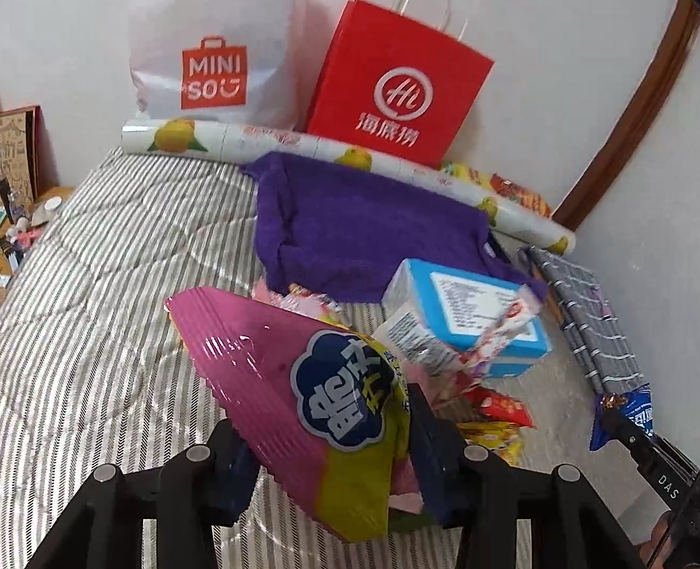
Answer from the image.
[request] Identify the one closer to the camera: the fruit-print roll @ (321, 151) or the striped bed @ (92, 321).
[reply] The striped bed
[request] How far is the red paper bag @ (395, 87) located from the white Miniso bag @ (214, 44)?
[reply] Approximately 25.3 cm
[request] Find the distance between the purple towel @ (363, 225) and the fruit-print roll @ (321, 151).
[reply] Approximately 12.0 cm
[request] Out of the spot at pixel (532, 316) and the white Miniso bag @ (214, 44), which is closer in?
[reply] The spot at pixel (532, 316)
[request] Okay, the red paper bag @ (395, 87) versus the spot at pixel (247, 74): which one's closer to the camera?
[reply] The spot at pixel (247, 74)
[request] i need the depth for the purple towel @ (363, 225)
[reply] Approximately 39.8 cm
